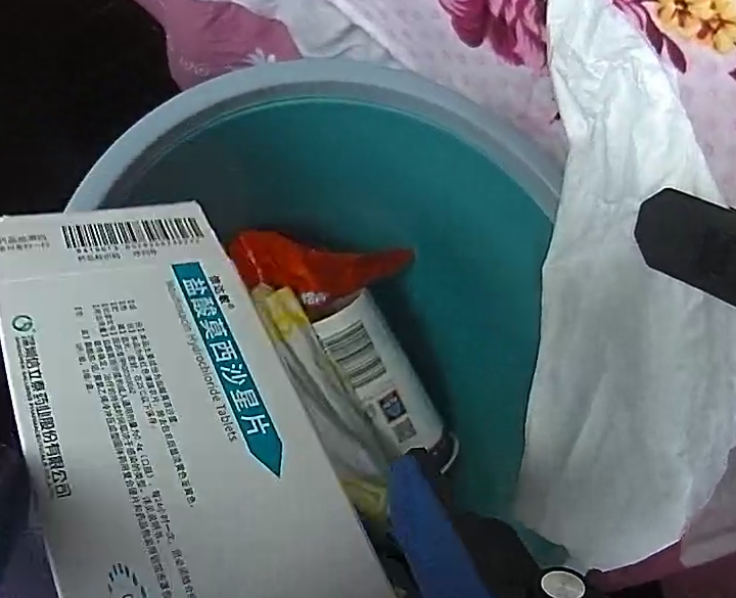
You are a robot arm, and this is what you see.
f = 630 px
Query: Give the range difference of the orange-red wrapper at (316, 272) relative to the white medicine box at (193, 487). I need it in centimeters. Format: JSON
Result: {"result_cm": 20.0}
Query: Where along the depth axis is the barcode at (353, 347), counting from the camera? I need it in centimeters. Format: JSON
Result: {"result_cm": 32.1}
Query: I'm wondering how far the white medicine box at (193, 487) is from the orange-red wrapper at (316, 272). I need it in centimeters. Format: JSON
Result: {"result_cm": 20.6}
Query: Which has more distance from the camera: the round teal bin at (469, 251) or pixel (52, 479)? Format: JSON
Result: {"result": "round teal bin at (469, 251)"}
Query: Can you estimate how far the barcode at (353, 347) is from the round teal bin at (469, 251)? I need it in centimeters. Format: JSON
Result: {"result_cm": 7.8}
